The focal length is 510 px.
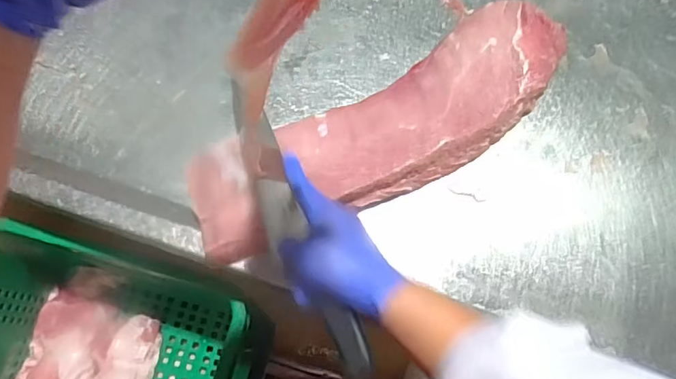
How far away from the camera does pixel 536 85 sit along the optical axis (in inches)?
23.57

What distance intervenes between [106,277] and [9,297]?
0.15 meters

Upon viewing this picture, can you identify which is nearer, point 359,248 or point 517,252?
point 359,248

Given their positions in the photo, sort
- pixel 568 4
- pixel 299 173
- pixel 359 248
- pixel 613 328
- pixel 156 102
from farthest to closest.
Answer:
pixel 568 4 → pixel 156 102 → pixel 613 328 → pixel 299 173 → pixel 359 248

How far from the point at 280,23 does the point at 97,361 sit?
722 millimetres

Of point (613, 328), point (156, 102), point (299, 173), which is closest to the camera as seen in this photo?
point (299, 173)

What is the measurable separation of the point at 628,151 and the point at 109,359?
31.29 inches

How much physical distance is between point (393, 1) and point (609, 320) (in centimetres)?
46.3

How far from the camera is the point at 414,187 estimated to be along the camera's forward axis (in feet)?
1.91

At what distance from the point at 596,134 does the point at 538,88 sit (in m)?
0.10

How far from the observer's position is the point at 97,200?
1.828ft

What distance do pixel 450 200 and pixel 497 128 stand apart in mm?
102

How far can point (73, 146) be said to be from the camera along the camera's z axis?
58.6 centimetres

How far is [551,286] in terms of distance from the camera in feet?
1.84

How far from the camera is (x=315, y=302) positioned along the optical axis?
44.0 centimetres

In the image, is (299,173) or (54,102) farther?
(54,102)

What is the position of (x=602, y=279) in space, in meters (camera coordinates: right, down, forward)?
(0.294, 0.100, 0.568)

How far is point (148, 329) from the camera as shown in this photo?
0.81 meters

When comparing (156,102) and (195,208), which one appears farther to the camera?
(156,102)

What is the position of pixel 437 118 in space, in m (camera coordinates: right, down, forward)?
(0.109, -0.078, 0.560)

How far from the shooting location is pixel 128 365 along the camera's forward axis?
789 millimetres

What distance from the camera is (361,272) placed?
0.41 m

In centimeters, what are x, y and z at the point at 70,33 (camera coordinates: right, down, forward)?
(-32.9, -19.2, 62.7)
